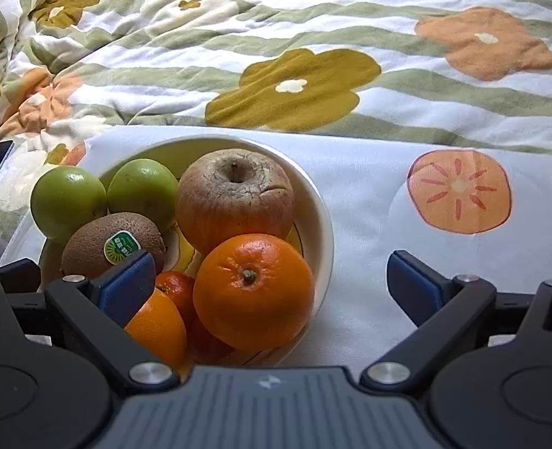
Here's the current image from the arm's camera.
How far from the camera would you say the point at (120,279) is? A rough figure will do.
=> Roughly 0.11 m.
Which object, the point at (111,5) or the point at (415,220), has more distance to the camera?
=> It would be the point at (111,5).
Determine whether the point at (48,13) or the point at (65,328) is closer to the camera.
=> The point at (65,328), by the look of it.
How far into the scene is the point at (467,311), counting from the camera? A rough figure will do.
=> Its depth is about 0.08 m.
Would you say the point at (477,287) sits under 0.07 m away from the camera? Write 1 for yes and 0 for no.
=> 0
